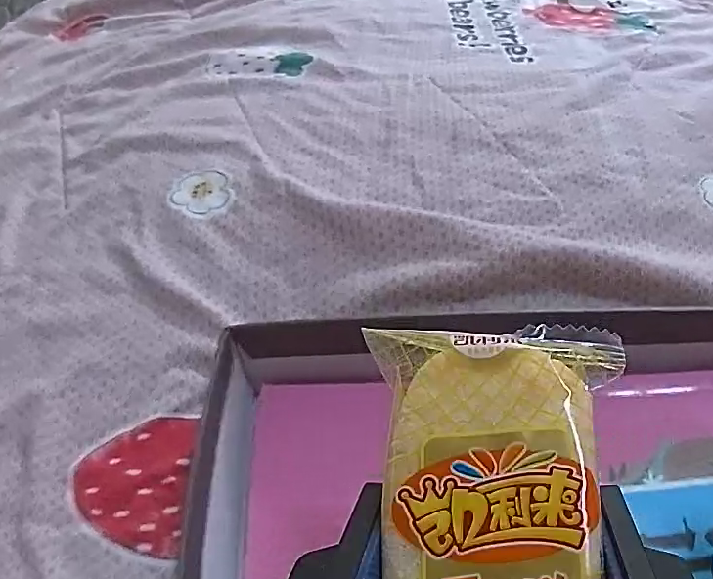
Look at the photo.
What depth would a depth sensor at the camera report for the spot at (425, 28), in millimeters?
Around 424 millimeters.

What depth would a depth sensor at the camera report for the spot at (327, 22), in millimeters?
Around 439 millimeters.

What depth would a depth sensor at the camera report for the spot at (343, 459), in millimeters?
Around 201 millimeters.

